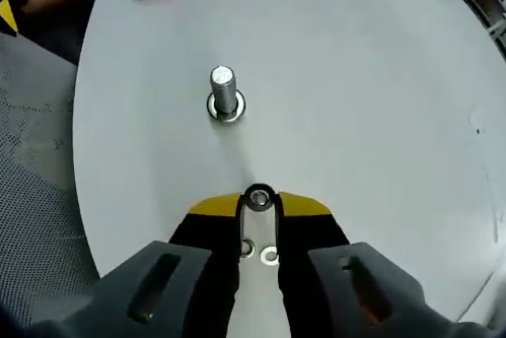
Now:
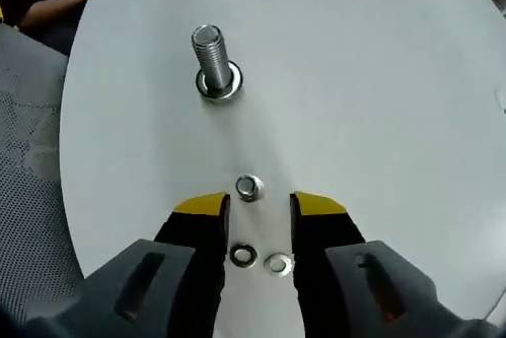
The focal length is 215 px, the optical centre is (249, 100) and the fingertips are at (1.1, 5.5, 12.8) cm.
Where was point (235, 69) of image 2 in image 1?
[240, 97]
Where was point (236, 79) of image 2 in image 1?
[240, 105]
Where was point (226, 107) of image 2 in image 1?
[231, 128]
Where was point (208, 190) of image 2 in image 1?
[221, 191]
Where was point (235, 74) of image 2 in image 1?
[240, 101]
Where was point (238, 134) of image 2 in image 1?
[242, 151]
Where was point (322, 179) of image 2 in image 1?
[310, 185]
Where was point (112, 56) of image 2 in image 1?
[122, 70]
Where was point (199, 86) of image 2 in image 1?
[208, 108]
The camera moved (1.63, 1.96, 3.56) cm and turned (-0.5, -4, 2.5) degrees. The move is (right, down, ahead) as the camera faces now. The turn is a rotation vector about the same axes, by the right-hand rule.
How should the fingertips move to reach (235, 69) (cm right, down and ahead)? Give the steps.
Same point in image 1: (240, 97)
Lens distortion: small
With the camera's turn undone = (240, 97) rotated by (0.5, 4, -2.5) degrees = (255, 95)
Disparity in y = 95 − 69 = 26 px
Pixels from centre = 95 − 100 = -5 px
Depth = (focal length × move down − pixels from centre × move ahead) ÷ disparity = (215 × 1.96 − (-5) × 3.56) ÷ 26 = (421.4 − (-17.8)) ÷ 26 = 439.2 ÷ 26 = 16.9 cm
Right of the camera = (x − centre x) × depth ÷ focal length = (235 − 249) × 16.9 ÷ 215 = -1.1 cm
Down from the camera = (y − centre y) × depth ÷ focal length = (69 − 100) × 16.9 ÷ 215 = -2.4 cm
From the fingertips = (right, down, depth) − fingertips = (-1.1, -2.4, 16.9) − (1.1, 5.5, 12.8) = (-2.2, -7.9, 4.1) cm
Between the fingers? no
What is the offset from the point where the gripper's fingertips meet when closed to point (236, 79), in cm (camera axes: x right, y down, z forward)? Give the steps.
Same point in image 1: (240, 105)
Lens distortion: small
With the camera's turn undone = (240, 105) rotated by (0.5, 4, -2.5) degrees = (255, 103)
Disparity in y = 103 − 79 = 24 px
Pixels from centre = 103 − 100 = 3 px
Depth = (focal length × move down − pixels from centre × move ahead) ÷ disparity = (215 × 1.96 − 3 × 3.56) ÷ 24 = (421.4 − 10.68) ÷ 24 = 410.72 ÷ 24 = 17.1 cm
Right of the camera = (x − centre x) × depth ÷ focal length = (236 − 249) × 17.1 ÷ 215 = -1.0 cm
Down from the camera = (y − centre y) × depth ÷ focal length = (79 − 100) × 17.1 ÷ 215 = -1.7 cm
From the fingertips = (right, down, depth) − fingertips = (-1.0, -1.7, 17.1) − (1.1, 5.5, 12.8) = (-2.1, -7.2, 4.3) cm
Between the fingers? no
